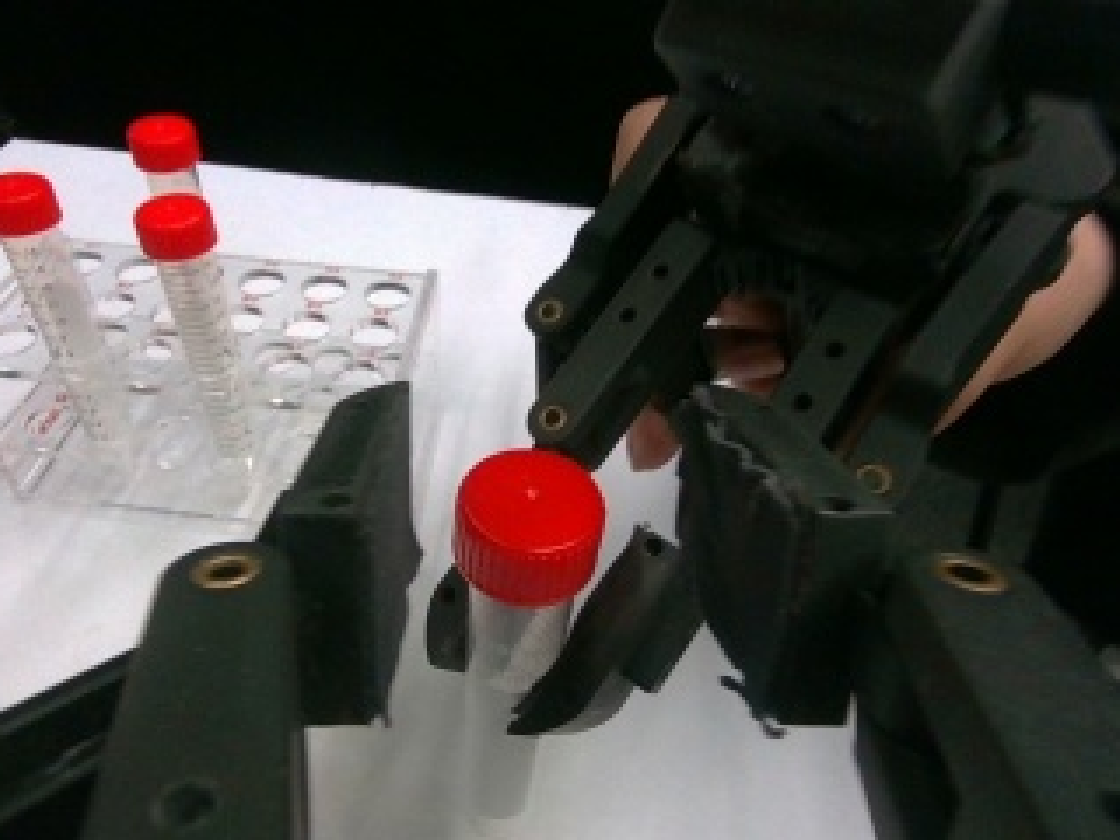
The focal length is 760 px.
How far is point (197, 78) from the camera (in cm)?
103.9
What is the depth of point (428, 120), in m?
0.927
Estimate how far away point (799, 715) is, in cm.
7.6
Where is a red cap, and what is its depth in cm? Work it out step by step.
Pixel: (526, 516)
Edge pixels: (530, 453), (530, 603)
Span in the image = 603 − 453 = 150 px
True span ≈ 2.2 cm
Depth = focal length × true span / span in the image = 760 × 2.2 / 150 = 11.1 cm
